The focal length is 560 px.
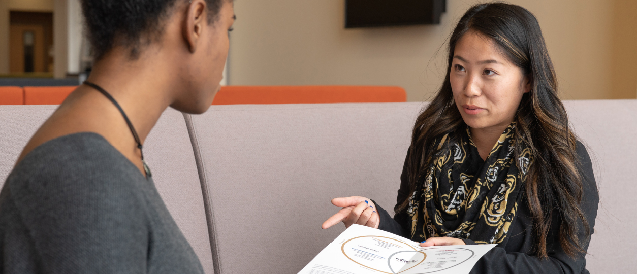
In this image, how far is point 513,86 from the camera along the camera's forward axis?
48.3 inches

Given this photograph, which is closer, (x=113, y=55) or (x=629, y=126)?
(x=113, y=55)

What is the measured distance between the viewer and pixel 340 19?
577 centimetres

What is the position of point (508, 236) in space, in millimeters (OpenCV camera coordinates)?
(402, 211, 1195)

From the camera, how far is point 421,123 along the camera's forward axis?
4.75ft

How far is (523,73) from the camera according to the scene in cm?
125

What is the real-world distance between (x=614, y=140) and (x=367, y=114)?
2.76ft

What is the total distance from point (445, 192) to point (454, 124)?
0.19 m

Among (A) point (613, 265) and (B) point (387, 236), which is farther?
(A) point (613, 265)

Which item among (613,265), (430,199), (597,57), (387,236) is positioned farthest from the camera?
(597,57)

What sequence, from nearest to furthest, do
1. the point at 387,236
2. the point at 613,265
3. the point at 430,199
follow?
the point at 387,236
the point at 430,199
the point at 613,265

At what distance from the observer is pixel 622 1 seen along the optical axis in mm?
3682

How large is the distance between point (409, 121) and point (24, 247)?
52.8 inches

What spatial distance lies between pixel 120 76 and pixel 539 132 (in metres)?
0.98

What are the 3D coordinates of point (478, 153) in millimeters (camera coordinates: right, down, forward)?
(381, 41, 1348)

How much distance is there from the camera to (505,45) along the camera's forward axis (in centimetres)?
121

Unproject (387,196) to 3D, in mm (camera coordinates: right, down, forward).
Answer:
(199, 170, 1622)

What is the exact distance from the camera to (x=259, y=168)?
145cm

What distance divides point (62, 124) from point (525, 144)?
1.01 meters

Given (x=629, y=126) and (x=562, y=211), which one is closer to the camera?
(x=562, y=211)

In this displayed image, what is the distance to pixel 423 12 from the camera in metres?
4.95

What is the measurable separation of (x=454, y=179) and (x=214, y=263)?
616 mm

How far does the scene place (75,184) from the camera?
452mm
